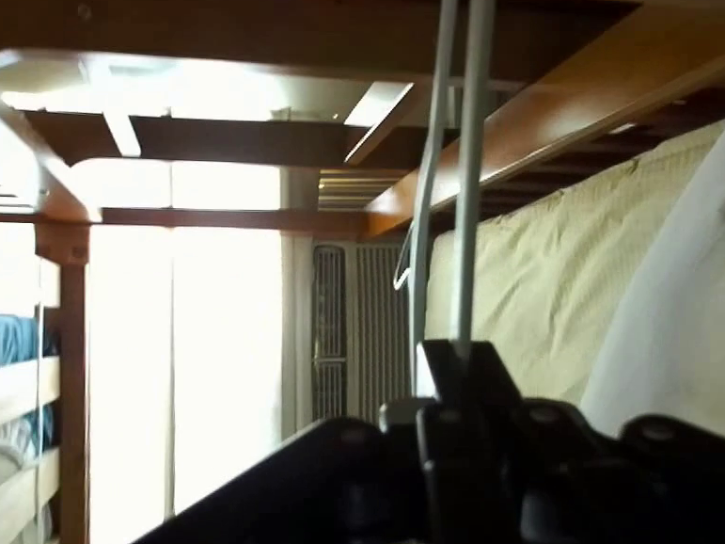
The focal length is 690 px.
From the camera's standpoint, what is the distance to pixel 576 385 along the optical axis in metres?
0.762

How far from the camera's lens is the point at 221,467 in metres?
1.323

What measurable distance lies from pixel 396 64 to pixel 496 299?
0.474m

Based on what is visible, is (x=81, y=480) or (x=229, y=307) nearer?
(x=81, y=480)

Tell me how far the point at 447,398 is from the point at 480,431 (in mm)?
15

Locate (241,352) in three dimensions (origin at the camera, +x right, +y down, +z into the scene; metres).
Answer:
(-0.240, 0.159, 1.347)

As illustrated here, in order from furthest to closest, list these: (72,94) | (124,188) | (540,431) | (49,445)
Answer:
(124,188) → (49,445) → (72,94) → (540,431)

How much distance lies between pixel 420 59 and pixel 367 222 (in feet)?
2.384

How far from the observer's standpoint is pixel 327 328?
1.381 m

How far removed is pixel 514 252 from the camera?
3.003 feet

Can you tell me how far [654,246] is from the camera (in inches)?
14.97

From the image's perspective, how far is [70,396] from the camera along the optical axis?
3.843 feet

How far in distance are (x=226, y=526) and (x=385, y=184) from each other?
1.240 metres

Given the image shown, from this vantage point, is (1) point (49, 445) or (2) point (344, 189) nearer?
(1) point (49, 445)

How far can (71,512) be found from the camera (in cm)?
116.1

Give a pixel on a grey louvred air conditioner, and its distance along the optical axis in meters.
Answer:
(381, 331), 1.398 meters

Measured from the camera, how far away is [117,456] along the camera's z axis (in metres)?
1.269

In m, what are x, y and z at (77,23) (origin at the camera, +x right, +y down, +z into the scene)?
(-0.219, -0.191, 0.532)
